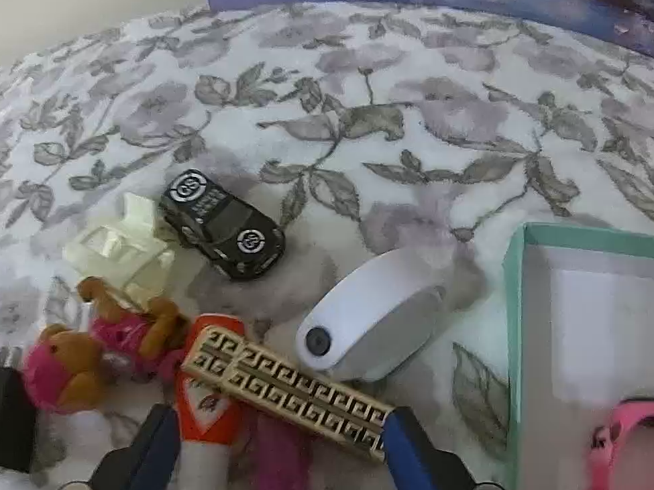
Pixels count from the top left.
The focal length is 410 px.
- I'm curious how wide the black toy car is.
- ~31 mm
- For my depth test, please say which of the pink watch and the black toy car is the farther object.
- the black toy car
